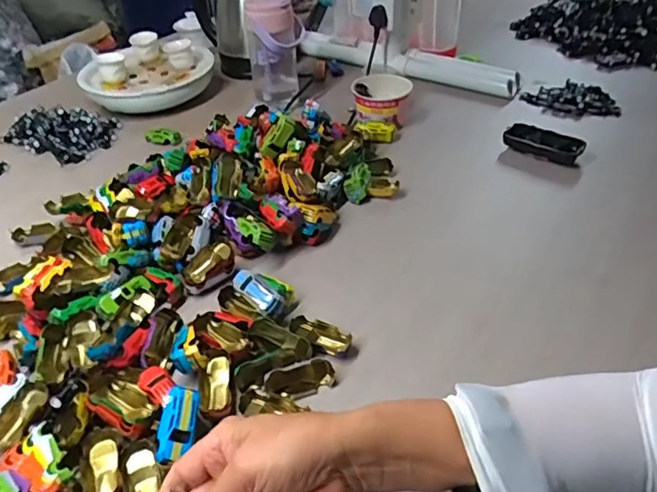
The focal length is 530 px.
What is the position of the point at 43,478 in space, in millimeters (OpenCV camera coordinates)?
(-225, 184, 412)

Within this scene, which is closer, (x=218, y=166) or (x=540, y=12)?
(x=218, y=166)

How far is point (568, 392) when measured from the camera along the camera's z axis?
381mm

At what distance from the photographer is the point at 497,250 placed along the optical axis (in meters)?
0.695

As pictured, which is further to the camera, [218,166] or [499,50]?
[499,50]

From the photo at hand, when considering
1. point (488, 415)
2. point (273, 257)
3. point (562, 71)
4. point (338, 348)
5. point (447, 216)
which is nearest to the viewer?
point (488, 415)

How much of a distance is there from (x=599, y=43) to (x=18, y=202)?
0.964m

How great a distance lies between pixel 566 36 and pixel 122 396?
913 mm

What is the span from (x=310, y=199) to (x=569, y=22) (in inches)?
24.36

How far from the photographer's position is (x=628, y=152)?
74.2cm

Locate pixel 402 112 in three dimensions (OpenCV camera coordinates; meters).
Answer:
(0.123, -0.223, 0.879)

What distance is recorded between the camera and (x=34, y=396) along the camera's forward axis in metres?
0.489

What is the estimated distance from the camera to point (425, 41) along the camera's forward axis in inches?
38.95

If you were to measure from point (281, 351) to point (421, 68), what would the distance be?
65.8 cm

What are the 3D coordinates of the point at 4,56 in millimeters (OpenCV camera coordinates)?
(-1287, -753, 2064)

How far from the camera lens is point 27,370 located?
52.5cm

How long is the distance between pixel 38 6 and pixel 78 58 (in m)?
0.913

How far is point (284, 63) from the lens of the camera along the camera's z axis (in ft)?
3.108

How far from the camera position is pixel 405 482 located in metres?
0.349

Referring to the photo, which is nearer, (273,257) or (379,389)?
(379,389)

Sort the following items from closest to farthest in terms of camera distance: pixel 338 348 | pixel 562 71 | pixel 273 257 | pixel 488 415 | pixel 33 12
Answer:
pixel 488 415, pixel 338 348, pixel 273 257, pixel 562 71, pixel 33 12

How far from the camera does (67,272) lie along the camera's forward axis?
0.597 meters

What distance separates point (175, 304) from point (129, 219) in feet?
0.426
